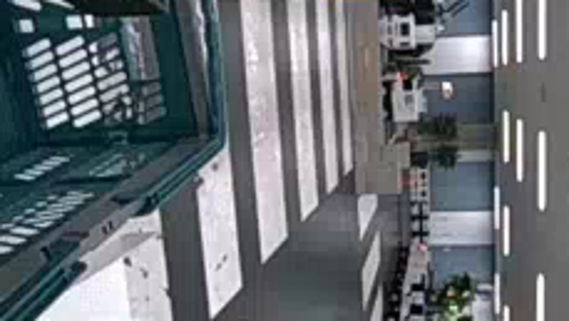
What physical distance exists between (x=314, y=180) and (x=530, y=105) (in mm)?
6023

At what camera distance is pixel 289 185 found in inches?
149.83

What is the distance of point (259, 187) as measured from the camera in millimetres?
3212

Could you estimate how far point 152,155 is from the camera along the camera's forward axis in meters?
0.39

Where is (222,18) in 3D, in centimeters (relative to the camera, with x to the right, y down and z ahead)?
(-29.5, -70.2, 276.1)

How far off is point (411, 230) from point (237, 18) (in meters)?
10.78

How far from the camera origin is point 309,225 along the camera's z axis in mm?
4341

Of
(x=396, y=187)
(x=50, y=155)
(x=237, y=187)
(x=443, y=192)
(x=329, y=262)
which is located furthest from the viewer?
(x=443, y=192)

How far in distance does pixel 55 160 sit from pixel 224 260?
236.3 cm

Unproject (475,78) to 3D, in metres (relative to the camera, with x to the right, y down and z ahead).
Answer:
(4.316, -1.859, 11.704)

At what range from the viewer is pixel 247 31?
311.3 cm

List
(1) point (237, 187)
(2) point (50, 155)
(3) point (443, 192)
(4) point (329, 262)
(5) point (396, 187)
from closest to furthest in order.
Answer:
1. (2) point (50, 155)
2. (1) point (237, 187)
3. (4) point (329, 262)
4. (5) point (396, 187)
5. (3) point (443, 192)

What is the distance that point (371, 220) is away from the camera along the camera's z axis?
7.76m

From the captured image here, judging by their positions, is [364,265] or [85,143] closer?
[85,143]

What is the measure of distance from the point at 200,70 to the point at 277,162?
317.3 cm

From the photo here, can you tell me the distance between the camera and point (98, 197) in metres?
0.32

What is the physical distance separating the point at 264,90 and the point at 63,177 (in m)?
3.02

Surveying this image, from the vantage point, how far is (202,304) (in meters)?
2.46

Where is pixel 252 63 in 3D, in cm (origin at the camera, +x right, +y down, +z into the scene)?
(-17.1, -55.3, 315.2)

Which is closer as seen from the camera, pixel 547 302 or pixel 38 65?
pixel 38 65

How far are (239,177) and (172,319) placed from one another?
0.93m

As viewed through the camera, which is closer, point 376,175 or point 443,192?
point 376,175

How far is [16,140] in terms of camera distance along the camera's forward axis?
436 mm
